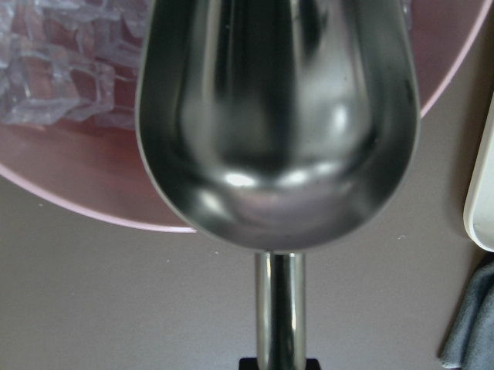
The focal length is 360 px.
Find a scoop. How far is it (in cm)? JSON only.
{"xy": [279, 104], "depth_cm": 11.9}
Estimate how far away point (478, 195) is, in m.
0.253
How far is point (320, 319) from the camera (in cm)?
27.3
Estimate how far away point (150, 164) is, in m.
0.131
